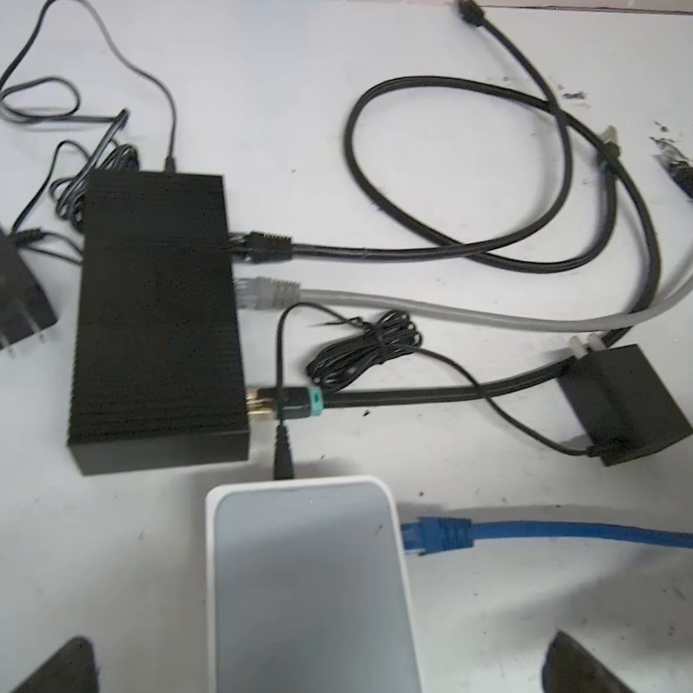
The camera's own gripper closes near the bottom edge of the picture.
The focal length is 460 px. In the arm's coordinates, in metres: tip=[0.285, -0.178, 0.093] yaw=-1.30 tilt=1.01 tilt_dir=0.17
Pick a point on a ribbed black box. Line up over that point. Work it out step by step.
Ribbed black box: at (159, 402)
Spot straight below the gripper: (282, 669)
Gap right in the image: about -0.050 m
Gap up in the image: about 0.084 m
Image right, in the arm's axes = (cos(yaw), sin(yaw)) = (cos(-1.30), sin(-1.30)) = (0.267, -0.964)
Image up, in the arm's axes = (-sin(yaw), cos(yaw)) = (0.964, 0.267)
Move = gap right * image right + gap up * image up = -0.050 * (0.267, -0.964) + 0.084 * (0.964, 0.267) = (0.068, 0.071) m
New position = tip + move = (0.285, -0.178) + (0.068, 0.071) = (0.353, -0.107) m
Length of the move = sqrt(0.068^2 + 0.071^2) = 0.098 m
Lined up to begin with (within 0.02 m)? 0.098 >= 0.02, so no
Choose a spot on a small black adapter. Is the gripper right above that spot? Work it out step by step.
Small black adapter: at (624, 405)
Spot straight below the gripper: (282, 669)
Gap right in the image: about 0.159 m
Gap up in the image: about 0.100 m
Image right, in the arm's axes = (cos(yaw), sin(yaw)) = (cos(-1.30), sin(-1.30)) = (0.267, -0.964)
Image up, in the arm's axes = (-sin(yaw), cos(yaw)) = (0.964, 0.267)
Move = gap right * image right + gap up * image up = 0.159 * (0.267, -0.964) + 0.100 * (0.964, 0.267) = (0.139, -0.127) m
New position = tip + move = (0.285, -0.178) + (0.139, -0.127) = (0.424, -0.305) m
Length of the move = sqrt(0.139^2 + (-0.127)^2) = 0.188 m
Lined up (within 0.02 m)? 0.188 >= 0.02, so no
